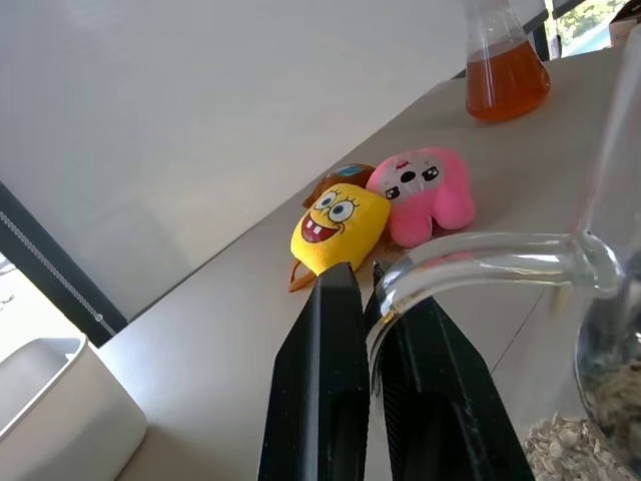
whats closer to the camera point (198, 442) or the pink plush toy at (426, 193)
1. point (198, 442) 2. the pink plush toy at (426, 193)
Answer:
1.
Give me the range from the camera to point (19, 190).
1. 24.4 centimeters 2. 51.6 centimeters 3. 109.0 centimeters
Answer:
2.
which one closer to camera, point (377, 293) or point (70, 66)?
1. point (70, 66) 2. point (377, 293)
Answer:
2.
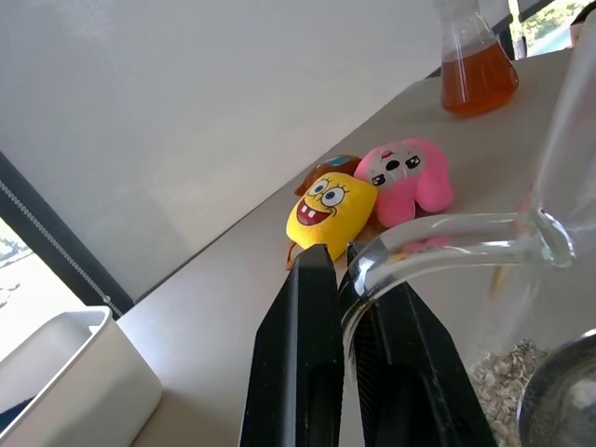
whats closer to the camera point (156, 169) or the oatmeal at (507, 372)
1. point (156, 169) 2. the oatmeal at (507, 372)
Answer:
2.
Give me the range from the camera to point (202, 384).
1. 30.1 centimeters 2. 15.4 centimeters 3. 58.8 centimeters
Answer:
1.
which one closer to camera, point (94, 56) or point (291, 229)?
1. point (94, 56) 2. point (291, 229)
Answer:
2.
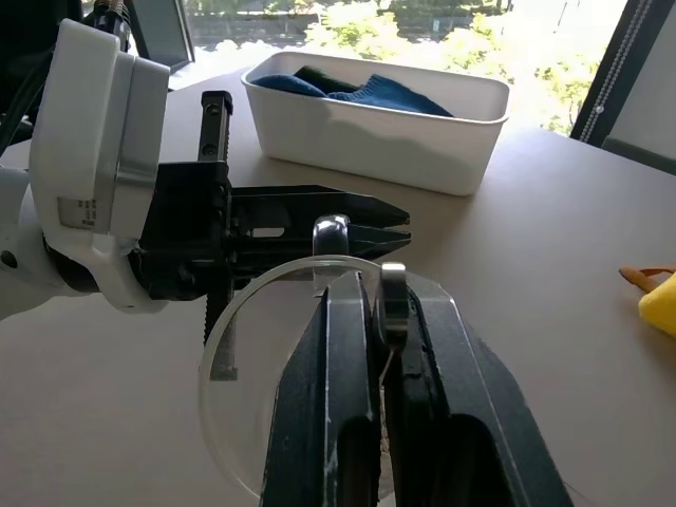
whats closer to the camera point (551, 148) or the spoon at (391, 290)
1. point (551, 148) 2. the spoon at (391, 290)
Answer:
2.
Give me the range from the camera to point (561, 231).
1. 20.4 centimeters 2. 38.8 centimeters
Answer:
2.
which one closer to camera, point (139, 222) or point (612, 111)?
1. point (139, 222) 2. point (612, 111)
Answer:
1.
